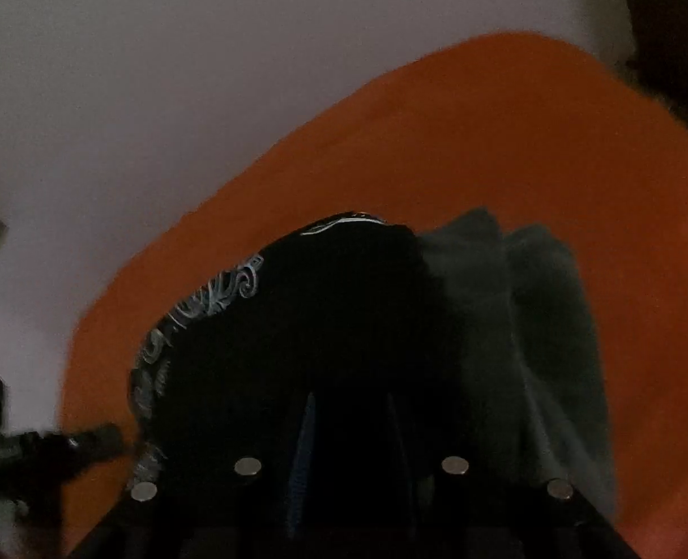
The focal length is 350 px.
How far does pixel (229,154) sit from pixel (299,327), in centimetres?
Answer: 59.8cm
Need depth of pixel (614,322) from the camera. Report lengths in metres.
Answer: 0.178m
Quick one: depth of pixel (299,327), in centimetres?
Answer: 18.7cm
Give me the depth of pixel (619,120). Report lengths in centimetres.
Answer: 24.5cm
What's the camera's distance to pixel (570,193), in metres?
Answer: 0.244m
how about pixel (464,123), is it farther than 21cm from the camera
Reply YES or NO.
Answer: YES
